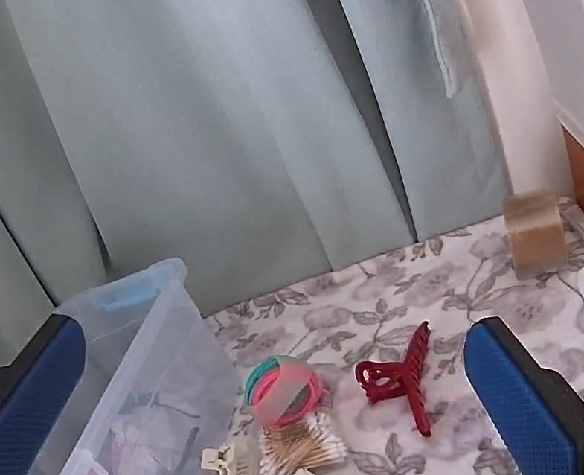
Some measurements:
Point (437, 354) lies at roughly 41.5 cm from the camera.
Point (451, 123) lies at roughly 47.4 cm from the camera.
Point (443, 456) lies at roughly 31.8 cm from the camera.
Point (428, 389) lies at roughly 38.5 cm from the camera.
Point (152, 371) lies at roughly 36.6 cm from the camera.
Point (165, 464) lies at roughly 34.5 cm from the camera.
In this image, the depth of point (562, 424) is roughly 6.7 cm.
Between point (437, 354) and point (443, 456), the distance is 11.5 cm.
